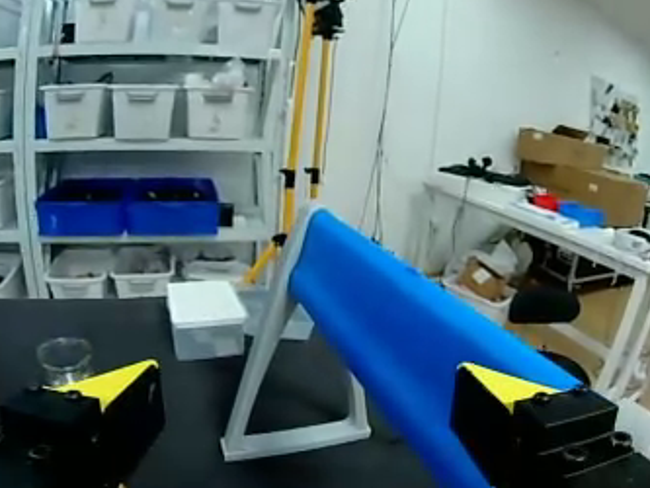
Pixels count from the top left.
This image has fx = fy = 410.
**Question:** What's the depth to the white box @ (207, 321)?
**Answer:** The white box @ (207, 321) sits about 53.9 cm away.

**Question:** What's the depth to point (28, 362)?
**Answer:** Point (28, 362) sits about 45.6 cm away.

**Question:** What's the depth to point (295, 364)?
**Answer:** Point (295, 364) sits about 56.7 cm away.

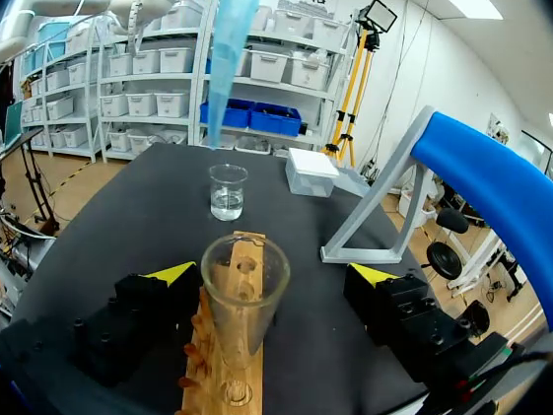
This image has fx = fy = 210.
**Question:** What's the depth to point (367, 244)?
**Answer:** Point (367, 244) sits about 37.9 cm away.

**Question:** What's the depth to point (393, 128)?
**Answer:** Point (393, 128) sits about 216.4 cm away.

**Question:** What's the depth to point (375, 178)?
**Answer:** Point (375, 178) sits about 252.6 cm away.

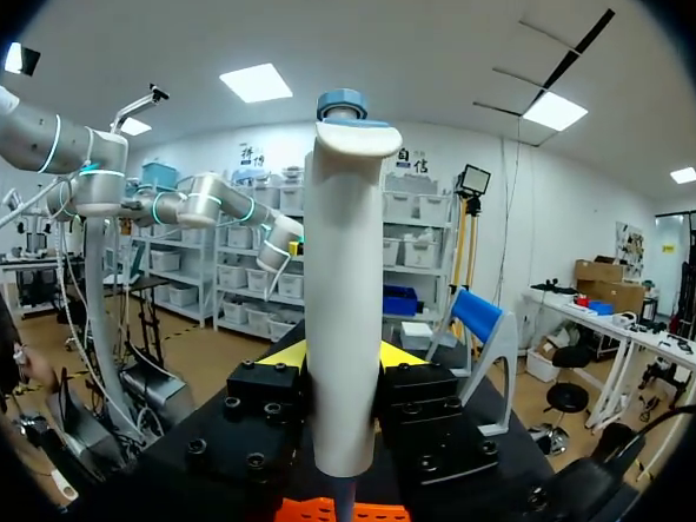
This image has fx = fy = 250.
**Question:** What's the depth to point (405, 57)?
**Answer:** Point (405, 57) sits about 144.2 cm away.

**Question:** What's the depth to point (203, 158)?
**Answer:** Point (203, 158) sits about 297.0 cm away.

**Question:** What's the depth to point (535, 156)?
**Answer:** Point (535, 156) sits about 235.6 cm away.

